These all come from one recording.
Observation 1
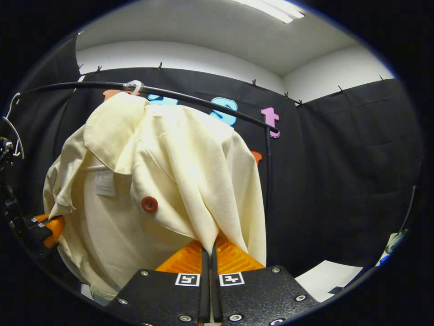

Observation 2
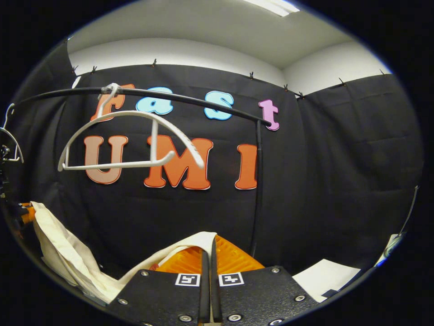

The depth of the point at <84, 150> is 0.598 m.
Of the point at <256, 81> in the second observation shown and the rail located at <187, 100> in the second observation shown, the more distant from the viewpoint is the point at <256, 81> in the second observation shown.
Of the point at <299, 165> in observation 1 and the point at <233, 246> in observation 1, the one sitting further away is the point at <299, 165> in observation 1.
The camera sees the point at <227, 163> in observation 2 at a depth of 0.907 m.
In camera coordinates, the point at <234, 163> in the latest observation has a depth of 0.923 m.
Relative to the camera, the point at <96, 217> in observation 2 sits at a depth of 0.606 m.
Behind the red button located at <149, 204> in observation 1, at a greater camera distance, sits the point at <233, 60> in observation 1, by 1.628 m.
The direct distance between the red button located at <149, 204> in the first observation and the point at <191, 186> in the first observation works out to 0.045 m.
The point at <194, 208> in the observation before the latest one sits 0.109 m from the camera.
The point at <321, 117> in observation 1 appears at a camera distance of 1.102 m.
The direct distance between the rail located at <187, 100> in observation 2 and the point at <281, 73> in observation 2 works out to 2.526 m.
